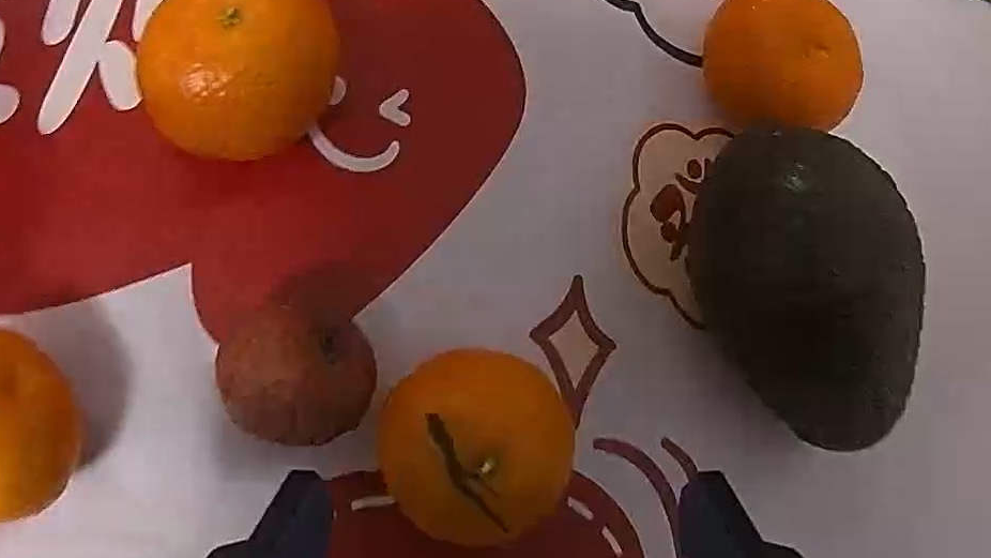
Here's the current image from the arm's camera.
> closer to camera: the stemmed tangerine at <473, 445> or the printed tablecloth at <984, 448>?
stemmed tangerine
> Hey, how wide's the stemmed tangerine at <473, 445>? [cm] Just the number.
3.9
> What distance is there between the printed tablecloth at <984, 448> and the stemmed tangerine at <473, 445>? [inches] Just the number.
7.7
